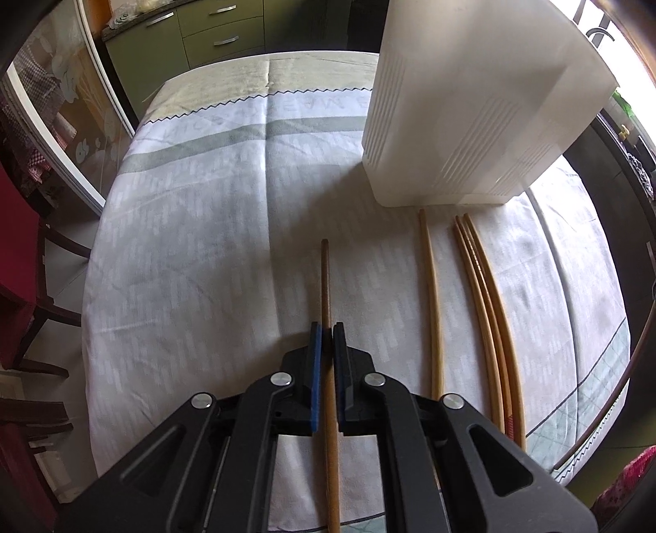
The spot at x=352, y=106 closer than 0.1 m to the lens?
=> No.
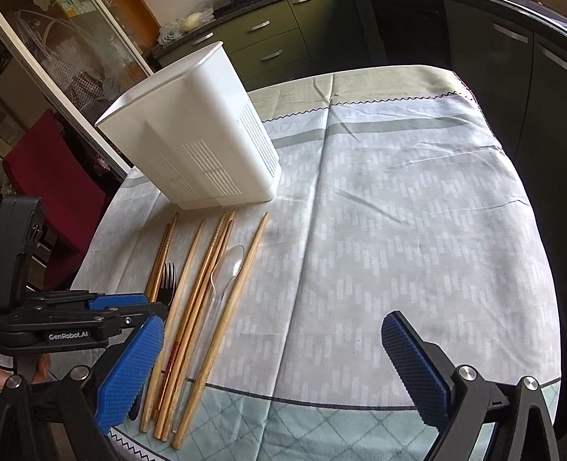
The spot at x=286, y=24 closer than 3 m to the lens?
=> Yes.
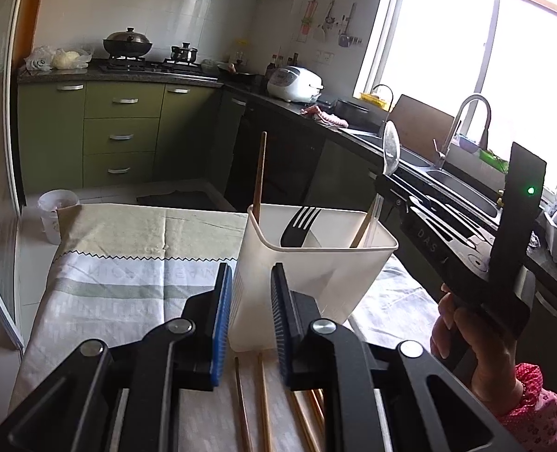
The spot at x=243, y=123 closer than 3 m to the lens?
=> Yes.
